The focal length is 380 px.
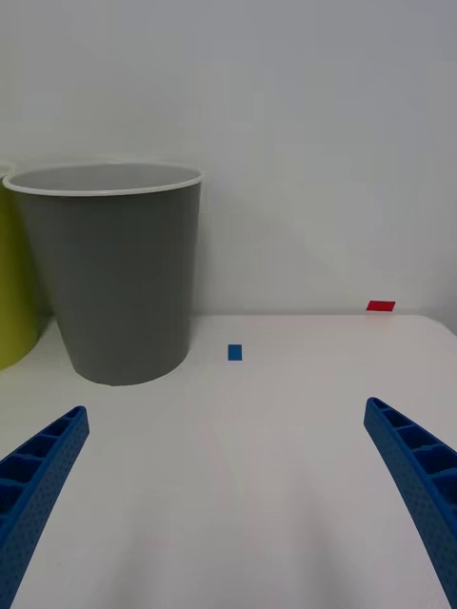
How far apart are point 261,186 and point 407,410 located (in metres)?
0.335

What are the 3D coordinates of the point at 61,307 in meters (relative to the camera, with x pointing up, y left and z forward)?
(-0.001, 0.176, 0.403)

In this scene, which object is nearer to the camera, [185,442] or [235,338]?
[185,442]

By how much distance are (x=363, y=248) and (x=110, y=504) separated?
46.6 cm

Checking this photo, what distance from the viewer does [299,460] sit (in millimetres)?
352

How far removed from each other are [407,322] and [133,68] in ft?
1.721

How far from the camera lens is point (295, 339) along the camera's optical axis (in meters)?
0.540

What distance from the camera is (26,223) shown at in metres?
0.358

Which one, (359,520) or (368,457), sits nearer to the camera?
(359,520)

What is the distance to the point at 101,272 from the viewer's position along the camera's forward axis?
362mm

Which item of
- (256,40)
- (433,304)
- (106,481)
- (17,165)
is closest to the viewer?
(106,481)

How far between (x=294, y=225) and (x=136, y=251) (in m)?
0.266

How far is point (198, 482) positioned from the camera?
33.0 cm

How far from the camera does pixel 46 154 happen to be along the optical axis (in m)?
0.488

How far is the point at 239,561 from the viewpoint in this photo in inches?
10.68

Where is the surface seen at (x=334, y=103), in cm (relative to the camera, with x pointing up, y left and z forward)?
(25.5, -13.7, 46.2)

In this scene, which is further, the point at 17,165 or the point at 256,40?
the point at 17,165

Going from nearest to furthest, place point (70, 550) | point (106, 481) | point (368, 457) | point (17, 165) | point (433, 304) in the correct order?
1. point (70, 550)
2. point (106, 481)
3. point (368, 457)
4. point (17, 165)
5. point (433, 304)

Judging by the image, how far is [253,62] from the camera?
17.34 inches

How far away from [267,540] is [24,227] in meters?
0.360

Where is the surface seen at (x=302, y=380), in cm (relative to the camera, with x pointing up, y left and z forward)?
(-8.9, -9.5, 45.8)

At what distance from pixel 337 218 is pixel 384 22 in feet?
0.751

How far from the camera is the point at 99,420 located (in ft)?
1.294
